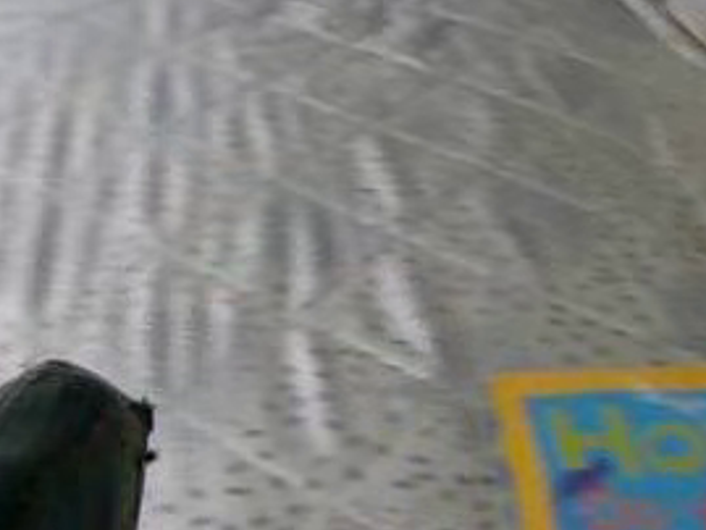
For this image, determine the depth of the spot at 279,221. (Unit: cm) Number only.
=> 67.3
what is distance of the book near 691,520 to the camera
(Unit: cm) Number only.
=> 47.1
If I'm looking through this camera, how far away is the spot at 392,345 (cm)? Number only.
=> 57.9
What's the depth of the spot at 620,171 in this frame (cm)? Number only.
=> 72.2
Which is the more faraway one, the spot at 208,473 or the spot at 568,258?
=> spot at 568,258
distance camera the spot at 389,255
(Unit: cm) Number only.
=> 64.2
